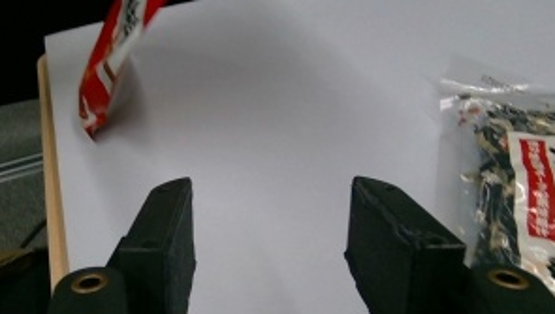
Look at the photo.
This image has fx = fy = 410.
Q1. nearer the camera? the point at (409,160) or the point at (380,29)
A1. point at (409,160)

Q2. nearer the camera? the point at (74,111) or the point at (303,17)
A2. point at (74,111)

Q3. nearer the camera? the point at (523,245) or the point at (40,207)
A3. point at (523,245)

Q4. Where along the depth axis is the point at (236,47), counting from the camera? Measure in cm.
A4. 37.7

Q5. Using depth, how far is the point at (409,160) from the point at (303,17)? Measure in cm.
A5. 21.0

